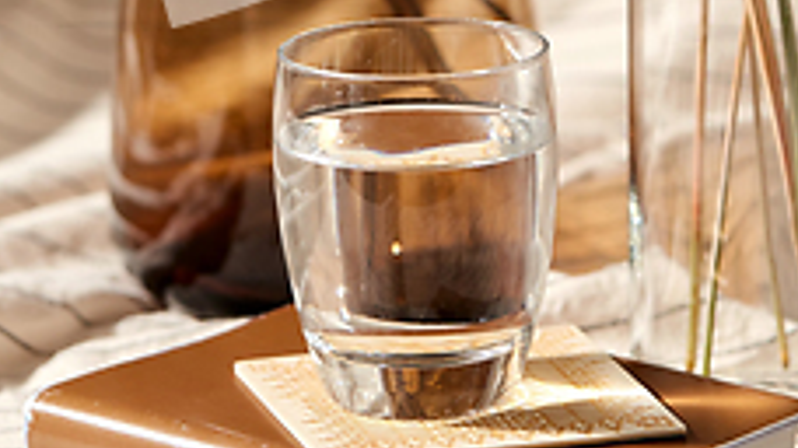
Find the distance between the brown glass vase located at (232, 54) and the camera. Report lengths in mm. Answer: ~1114 mm.
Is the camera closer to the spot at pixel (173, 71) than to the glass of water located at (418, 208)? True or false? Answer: False.
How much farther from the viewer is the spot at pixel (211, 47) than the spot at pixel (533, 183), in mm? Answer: ~206 mm.
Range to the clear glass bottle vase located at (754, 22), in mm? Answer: ~996 mm.
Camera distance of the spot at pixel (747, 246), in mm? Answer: ~1021 mm.
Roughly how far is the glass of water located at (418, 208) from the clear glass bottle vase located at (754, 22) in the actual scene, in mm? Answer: ~159 mm.
